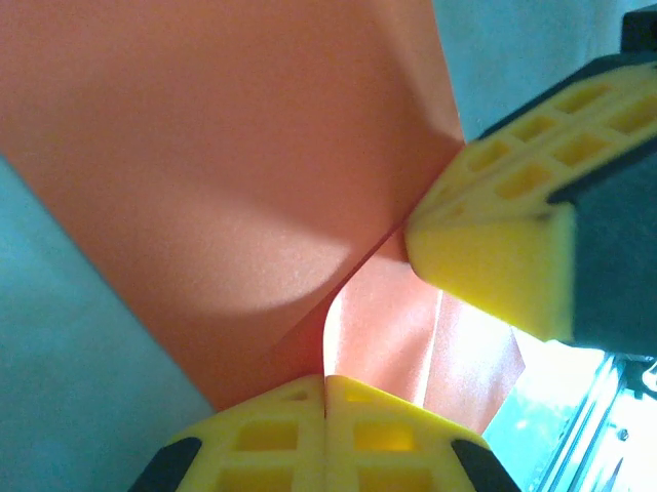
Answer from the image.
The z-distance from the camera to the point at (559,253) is 7.5 centimetres.
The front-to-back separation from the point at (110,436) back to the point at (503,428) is 10.0 centimetres.
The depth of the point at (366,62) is 9.2 centimetres.
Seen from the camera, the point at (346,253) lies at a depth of 9.6 centimetres.
